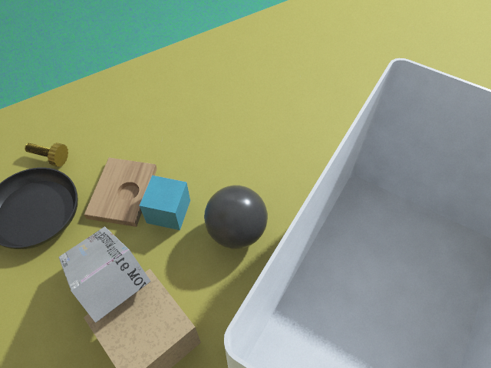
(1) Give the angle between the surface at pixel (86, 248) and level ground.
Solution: 44°
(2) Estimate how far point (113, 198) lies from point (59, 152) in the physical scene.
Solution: 80 mm
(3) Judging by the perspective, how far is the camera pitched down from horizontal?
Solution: 57°
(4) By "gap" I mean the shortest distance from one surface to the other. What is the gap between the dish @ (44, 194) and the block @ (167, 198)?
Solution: 65 mm
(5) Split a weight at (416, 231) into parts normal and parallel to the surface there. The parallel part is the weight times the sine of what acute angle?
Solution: 0°
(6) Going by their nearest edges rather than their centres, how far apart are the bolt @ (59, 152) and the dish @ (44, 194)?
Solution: 8 mm
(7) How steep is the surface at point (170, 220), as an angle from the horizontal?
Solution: 90°
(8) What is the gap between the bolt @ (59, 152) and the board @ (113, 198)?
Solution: 45 mm
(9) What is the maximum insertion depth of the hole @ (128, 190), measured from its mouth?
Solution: 7 mm
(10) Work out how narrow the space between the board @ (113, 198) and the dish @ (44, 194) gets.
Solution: 8 mm
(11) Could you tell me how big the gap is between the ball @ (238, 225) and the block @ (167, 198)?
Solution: 24 mm
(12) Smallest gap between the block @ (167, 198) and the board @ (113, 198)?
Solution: 8 mm
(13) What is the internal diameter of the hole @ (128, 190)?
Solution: 21 mm
